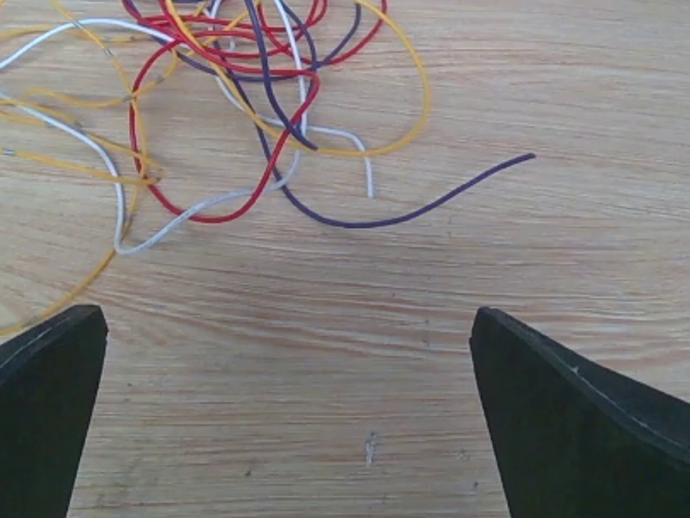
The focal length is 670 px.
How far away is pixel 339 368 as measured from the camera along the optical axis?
214 mm

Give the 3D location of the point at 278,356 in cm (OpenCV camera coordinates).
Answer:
(-2.1, 3.1, 21.2)

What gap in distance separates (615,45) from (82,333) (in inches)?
10.51

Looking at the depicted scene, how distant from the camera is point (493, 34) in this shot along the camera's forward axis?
0.968 ft

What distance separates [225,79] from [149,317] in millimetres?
103

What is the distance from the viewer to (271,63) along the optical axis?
0.886ft

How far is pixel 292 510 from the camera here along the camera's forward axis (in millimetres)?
192

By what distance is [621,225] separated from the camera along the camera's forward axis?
0.256 metres

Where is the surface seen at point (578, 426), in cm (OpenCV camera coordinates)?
(3.3, 2.4, 9.8)

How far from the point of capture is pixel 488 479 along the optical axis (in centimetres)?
20.4

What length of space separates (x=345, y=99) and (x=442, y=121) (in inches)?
1.56

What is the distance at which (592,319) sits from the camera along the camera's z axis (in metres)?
0.235

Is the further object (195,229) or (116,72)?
(116,72)

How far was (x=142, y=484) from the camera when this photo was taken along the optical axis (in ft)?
0.619

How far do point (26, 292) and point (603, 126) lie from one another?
22.9cm

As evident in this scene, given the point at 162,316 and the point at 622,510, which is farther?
the point at 162,316

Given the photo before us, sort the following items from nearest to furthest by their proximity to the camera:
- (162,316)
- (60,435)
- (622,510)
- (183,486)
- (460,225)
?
1. (622,510)
2. (60,435)
3. (183,486)
4. (162,316)
5. (460,225)
